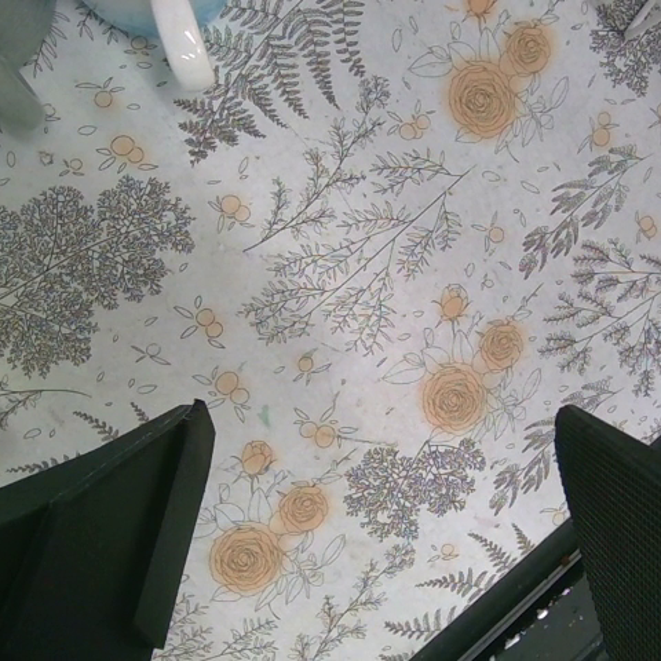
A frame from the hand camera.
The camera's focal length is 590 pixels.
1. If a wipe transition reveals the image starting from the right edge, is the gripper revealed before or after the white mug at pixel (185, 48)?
before
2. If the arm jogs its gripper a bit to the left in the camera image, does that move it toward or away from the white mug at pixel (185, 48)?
toward
